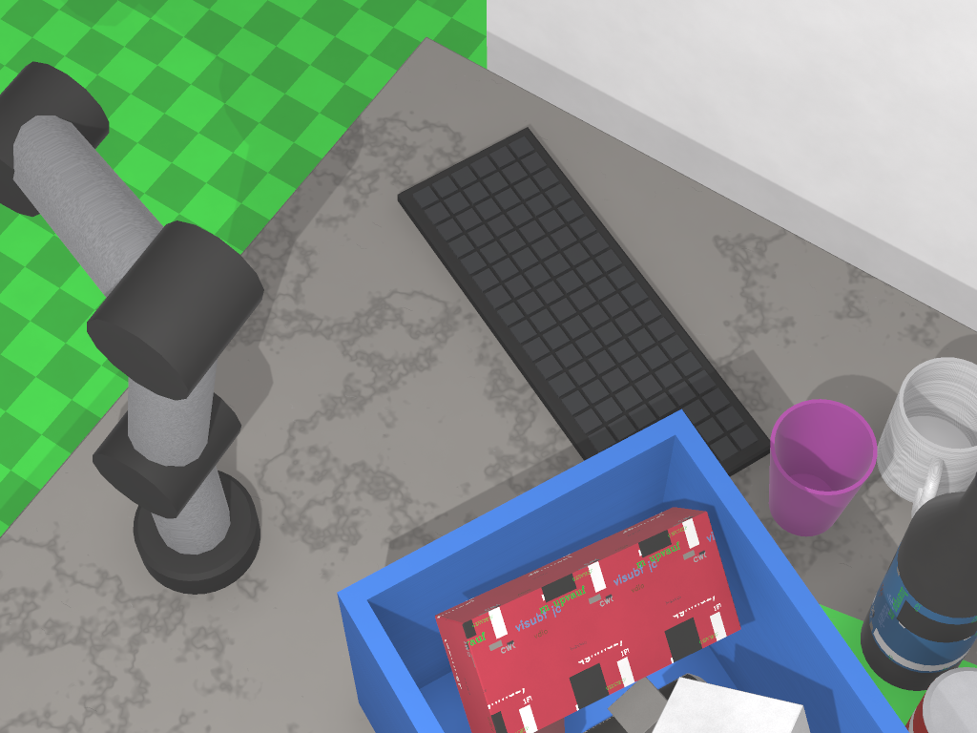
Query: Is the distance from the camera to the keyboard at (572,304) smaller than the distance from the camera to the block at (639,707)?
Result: No.
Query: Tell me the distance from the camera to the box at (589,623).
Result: It's roughly 1.20 metres from the lens.
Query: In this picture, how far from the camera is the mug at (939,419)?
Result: It's roughly 1.51 metres from the lens.
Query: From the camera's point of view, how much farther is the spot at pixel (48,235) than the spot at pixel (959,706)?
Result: Something like 1.06 metres.
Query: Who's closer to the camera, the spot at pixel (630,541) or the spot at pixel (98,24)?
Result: That's the spot at pixel (630,541).
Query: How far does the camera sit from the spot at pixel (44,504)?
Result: 1.49 metres.
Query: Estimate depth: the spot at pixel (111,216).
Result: I'd estimate 1.15 metres.
